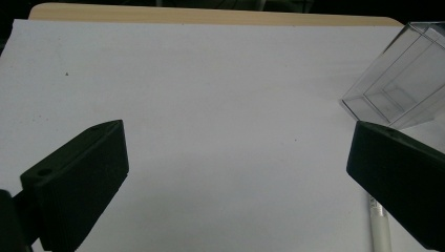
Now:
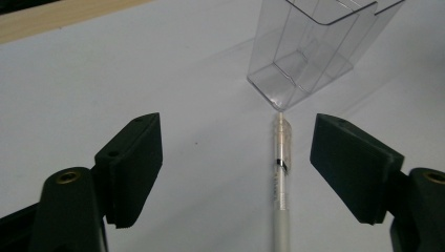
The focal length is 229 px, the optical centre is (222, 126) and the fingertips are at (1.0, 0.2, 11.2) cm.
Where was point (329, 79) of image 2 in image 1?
[414, 122]
